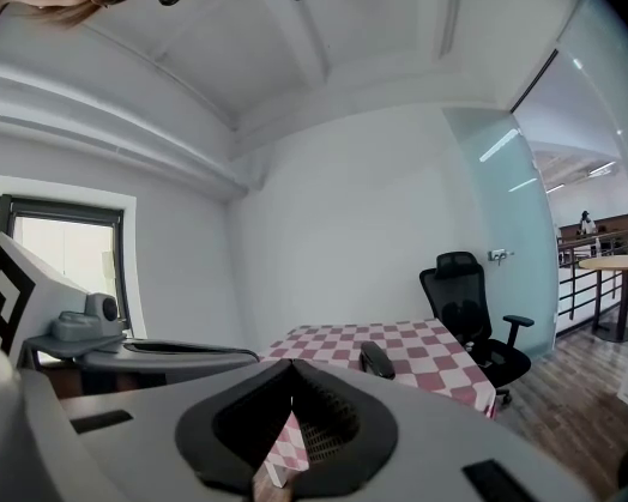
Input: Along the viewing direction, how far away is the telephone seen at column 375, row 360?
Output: approx. 47 cm
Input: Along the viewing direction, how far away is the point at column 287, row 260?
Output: approx. 169 cm
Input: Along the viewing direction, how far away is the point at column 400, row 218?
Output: approx. 144 cm
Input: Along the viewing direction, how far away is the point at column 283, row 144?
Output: approx. 177 cm
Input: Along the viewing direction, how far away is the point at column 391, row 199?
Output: approx. 147 cm
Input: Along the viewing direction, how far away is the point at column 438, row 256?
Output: approx. 120 cm
